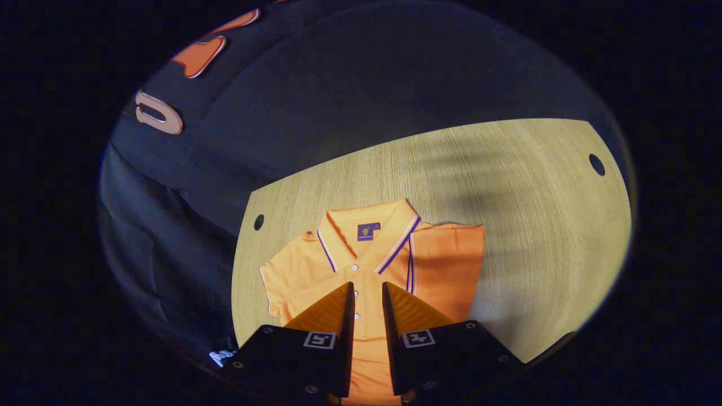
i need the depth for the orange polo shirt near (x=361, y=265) approximately 25.1 cm
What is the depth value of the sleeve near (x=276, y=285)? approximately 32.5 cm
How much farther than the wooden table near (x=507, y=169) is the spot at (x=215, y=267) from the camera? approximately 44.8 cm
